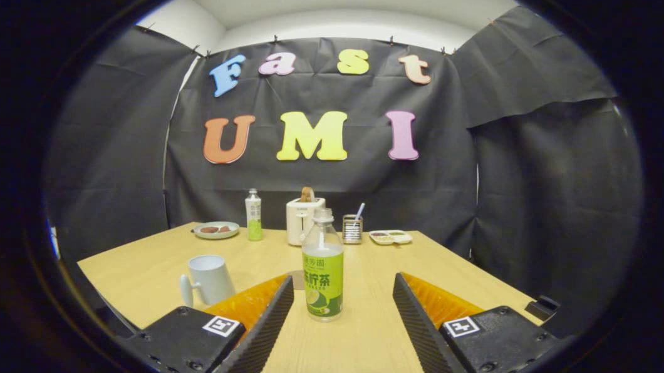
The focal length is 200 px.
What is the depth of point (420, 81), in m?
0.95
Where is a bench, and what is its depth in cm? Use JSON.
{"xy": [366, 336], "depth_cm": 23.0}
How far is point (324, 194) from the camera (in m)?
0.94
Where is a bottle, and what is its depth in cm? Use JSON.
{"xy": [322, 267], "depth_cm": 26.2}
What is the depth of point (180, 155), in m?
0.83
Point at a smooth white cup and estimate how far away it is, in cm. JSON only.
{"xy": [211, 279], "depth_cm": 25.2}
